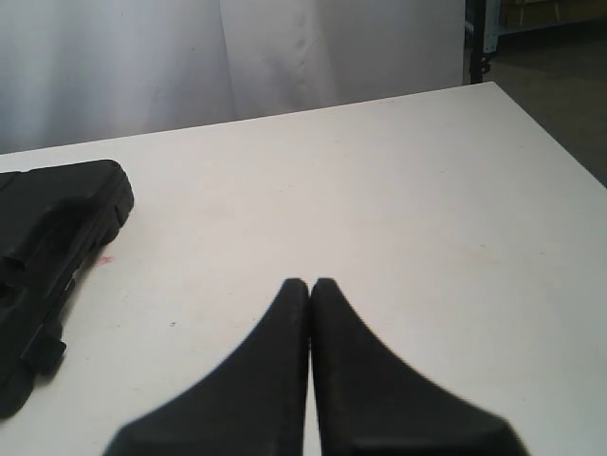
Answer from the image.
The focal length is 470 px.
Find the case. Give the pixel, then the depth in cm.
(47, 247), 41.9 cm
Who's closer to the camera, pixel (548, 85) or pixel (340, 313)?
It's pixel (340, 313).
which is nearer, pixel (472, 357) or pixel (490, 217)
Should be pixel (472, 357).
